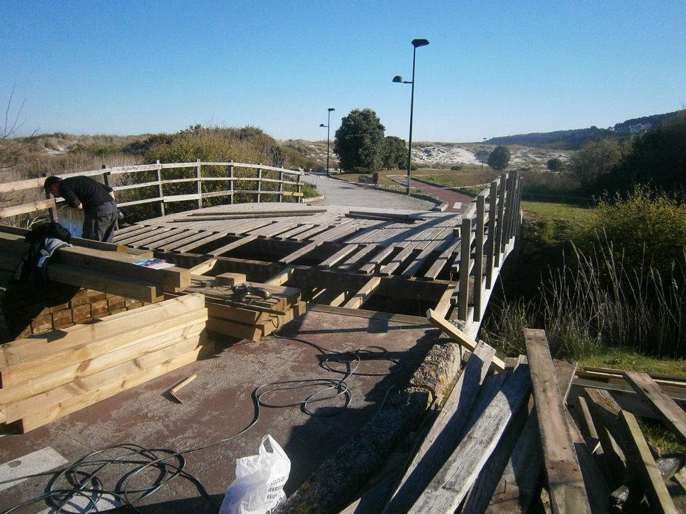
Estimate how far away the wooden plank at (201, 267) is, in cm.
664.8
